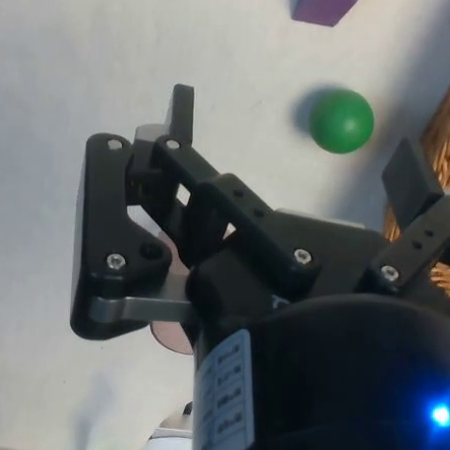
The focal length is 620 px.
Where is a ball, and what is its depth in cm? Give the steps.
Location: (341, 120)
Edges: (309, 121), (373, 121)
Size in pixels = 373 - 309 = 64 px
Real size: about 4.2 cm
Depth = focal length * real size / size in pixels = 620 * 4.2 / 64 = 40.7 cm
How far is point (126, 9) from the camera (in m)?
0.396
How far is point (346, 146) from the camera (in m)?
0.419
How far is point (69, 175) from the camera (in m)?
0.472
